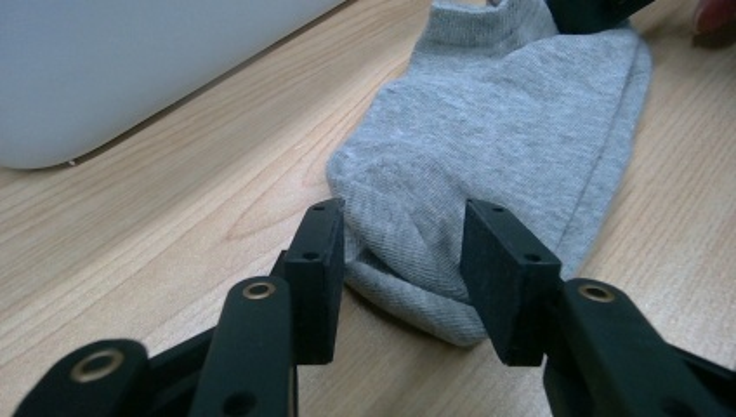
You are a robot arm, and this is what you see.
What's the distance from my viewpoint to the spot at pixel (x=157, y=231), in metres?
About 0.123 metres
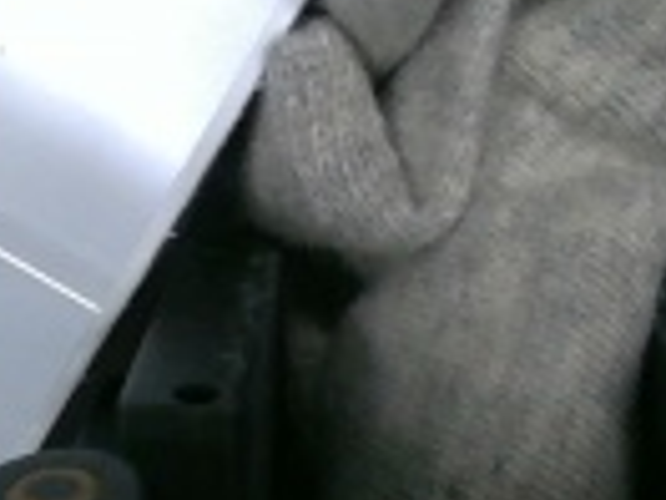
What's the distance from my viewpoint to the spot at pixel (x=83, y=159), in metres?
About 0.136 metres
